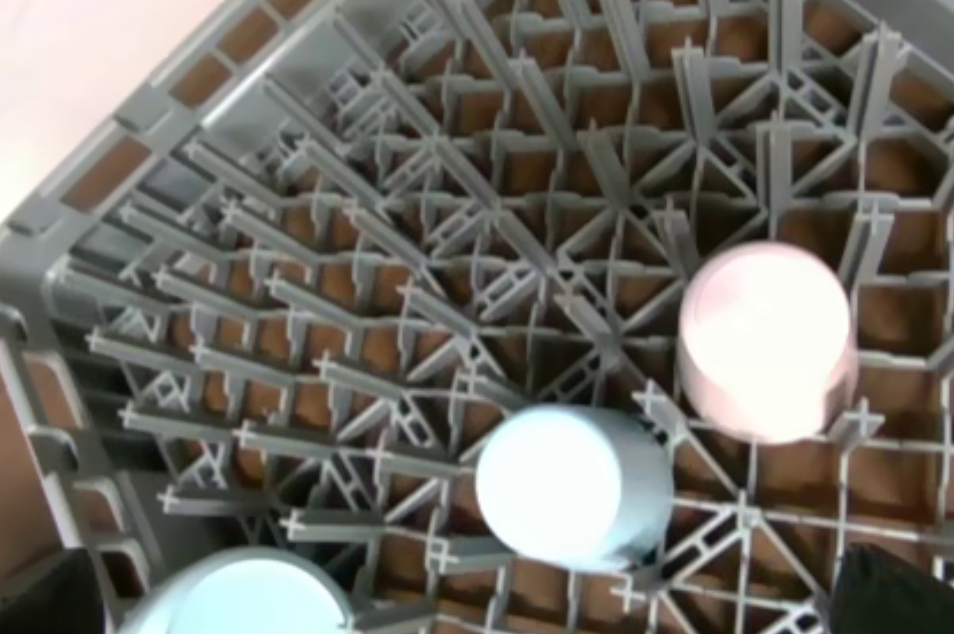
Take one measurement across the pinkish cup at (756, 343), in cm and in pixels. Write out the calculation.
Real size ≈ 5.8 cm
Opposite edges: (679, 343), (854, 343)
Size in the image = 854 − 679 = 175 px
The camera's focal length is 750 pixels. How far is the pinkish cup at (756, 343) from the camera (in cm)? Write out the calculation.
Depth = focal length × real size / size in the image = 750 × 5.8 / 175 = 24.9 cm
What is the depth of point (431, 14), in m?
0.467
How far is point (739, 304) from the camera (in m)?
0.267
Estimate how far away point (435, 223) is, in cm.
43.3
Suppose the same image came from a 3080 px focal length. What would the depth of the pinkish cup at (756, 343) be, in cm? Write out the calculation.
Depth = focal length × real size / size in the image = 3080 × 5.8 / 175 = 102.1 cm
